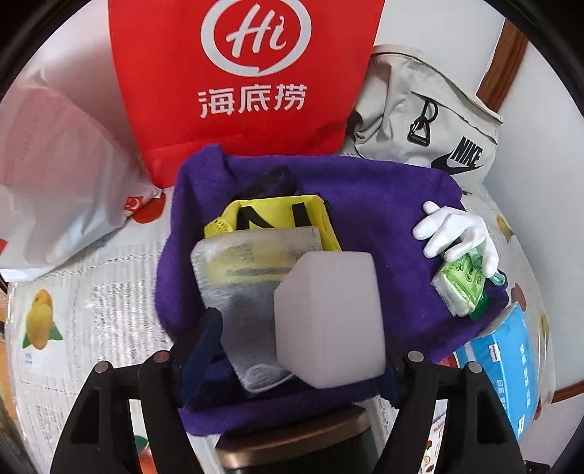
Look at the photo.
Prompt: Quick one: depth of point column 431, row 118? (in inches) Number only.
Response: 7.8

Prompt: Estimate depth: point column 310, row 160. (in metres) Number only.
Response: 0.207

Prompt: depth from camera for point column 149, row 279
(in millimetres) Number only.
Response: 163

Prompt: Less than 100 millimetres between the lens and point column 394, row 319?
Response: No

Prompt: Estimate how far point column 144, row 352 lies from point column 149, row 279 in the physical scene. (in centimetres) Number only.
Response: 6.1

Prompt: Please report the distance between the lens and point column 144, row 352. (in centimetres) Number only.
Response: 13.4

